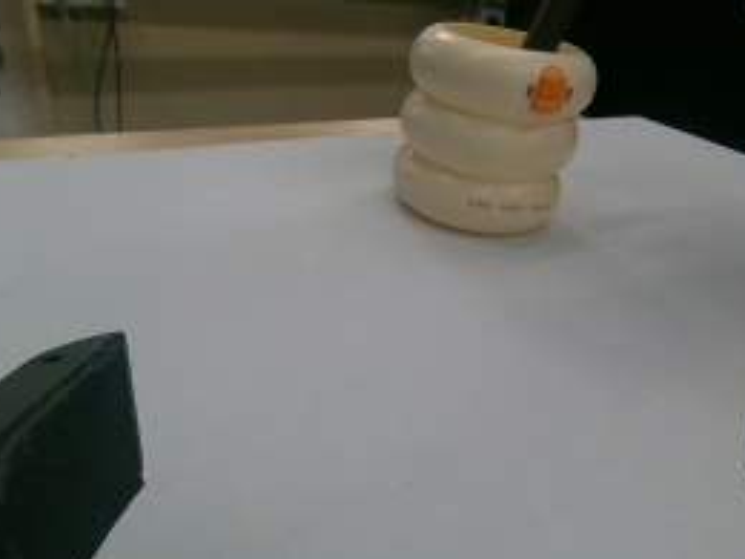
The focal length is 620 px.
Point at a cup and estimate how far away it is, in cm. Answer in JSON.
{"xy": [494, 107], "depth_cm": 31.6}
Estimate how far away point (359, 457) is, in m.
0.201
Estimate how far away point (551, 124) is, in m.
0.327
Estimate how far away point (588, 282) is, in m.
0.333
